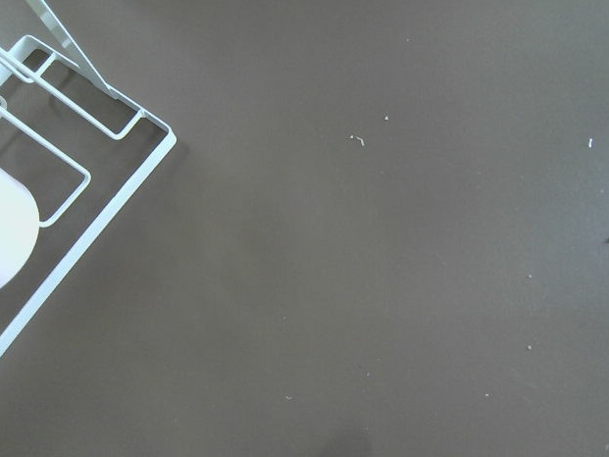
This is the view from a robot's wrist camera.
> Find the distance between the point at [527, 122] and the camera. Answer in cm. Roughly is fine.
33 centimeters
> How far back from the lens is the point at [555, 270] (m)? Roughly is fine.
0.30 meters
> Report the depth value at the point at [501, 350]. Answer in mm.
289 millimeters
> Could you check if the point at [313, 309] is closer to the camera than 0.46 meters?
yes
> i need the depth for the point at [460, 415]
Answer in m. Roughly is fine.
0.28 meters
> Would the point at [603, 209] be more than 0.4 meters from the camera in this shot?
no
